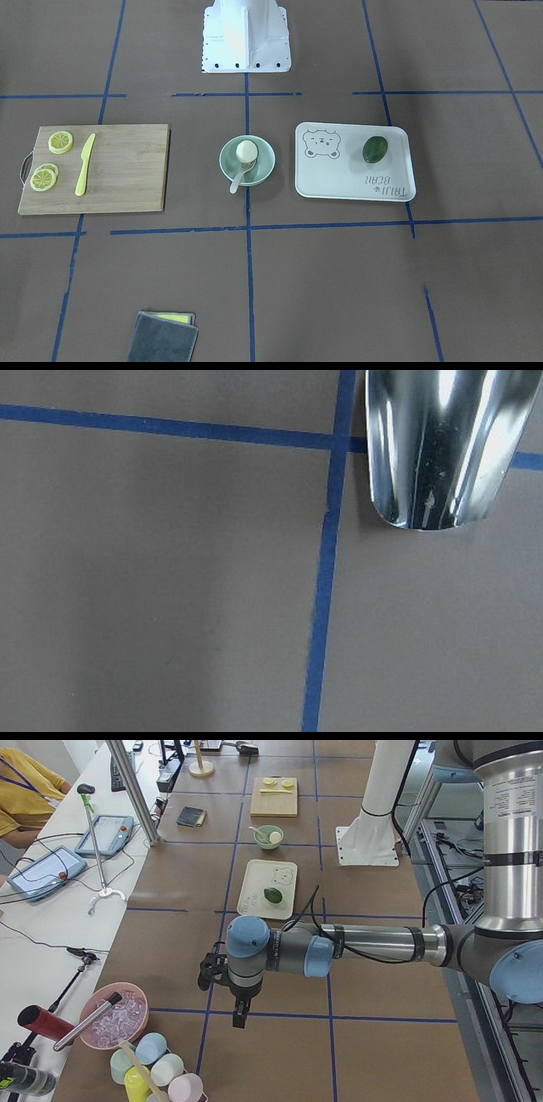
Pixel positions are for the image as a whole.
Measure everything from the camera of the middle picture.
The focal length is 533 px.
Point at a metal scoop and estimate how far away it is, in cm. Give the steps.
Position in the image: (452, 393)
Opposite edges: (365, 388), (536, 388)
Apparent span = 536 − 365 = 171 px
Real span ≈ 9.2 cm
Distance = focal length × real span ÷ apparent span = 533 × 9.2 ÷ 171 = 28.7 cm
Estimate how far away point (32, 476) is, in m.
0.351
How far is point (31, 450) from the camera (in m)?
0.352
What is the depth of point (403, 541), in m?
0.331
